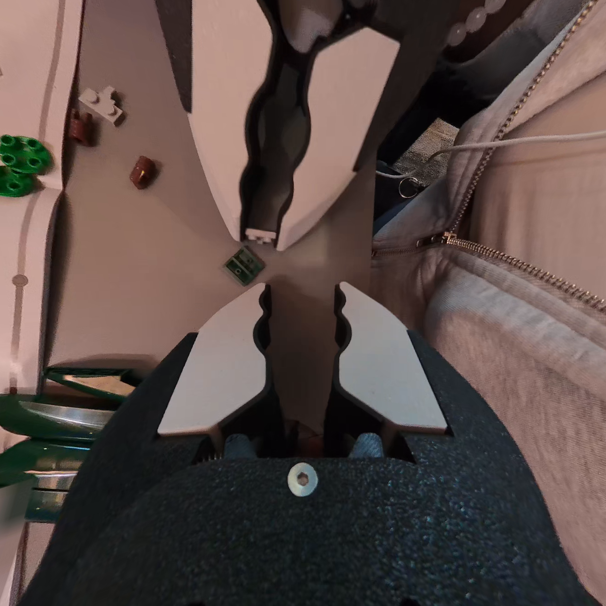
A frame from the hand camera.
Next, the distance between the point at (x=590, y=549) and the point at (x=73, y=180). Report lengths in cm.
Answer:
28.6
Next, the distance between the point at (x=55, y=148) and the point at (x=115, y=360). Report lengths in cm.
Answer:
10.2
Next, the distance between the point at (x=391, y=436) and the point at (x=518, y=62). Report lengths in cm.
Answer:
27.3
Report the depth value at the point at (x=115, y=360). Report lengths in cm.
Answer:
12.4
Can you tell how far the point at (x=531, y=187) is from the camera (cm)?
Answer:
13.2
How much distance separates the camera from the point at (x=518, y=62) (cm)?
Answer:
18.3
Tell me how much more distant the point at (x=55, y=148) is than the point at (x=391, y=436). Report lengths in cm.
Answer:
5.4
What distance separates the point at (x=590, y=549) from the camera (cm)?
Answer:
10.9
